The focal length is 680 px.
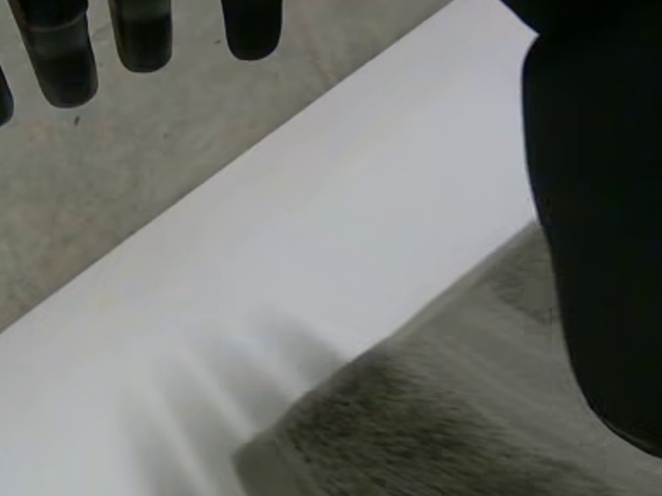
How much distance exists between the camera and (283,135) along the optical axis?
1.879ft

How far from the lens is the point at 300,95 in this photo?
61.0 cm

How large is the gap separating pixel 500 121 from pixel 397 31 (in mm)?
285

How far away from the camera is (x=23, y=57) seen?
1.631 ft

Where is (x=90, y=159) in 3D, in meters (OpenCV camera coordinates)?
(-0.192, -0.071, 0.536)

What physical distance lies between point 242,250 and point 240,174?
144 mm

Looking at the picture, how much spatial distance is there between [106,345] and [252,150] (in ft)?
0.823

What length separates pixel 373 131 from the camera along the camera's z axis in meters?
0.470

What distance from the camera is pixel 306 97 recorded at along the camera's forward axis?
612 mm

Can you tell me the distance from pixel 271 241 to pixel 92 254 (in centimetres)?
21.8

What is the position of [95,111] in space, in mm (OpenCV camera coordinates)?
(-185, -108, 530)

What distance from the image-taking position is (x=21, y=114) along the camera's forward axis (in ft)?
1.656

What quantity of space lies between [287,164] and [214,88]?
115mm

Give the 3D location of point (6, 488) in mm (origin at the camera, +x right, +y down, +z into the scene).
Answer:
(-152, 113, 297)

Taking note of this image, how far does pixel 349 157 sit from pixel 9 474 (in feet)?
0.915

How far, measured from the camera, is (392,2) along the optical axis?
63.3cm

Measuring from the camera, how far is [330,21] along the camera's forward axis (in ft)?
2.000

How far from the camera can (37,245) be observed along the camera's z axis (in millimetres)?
528
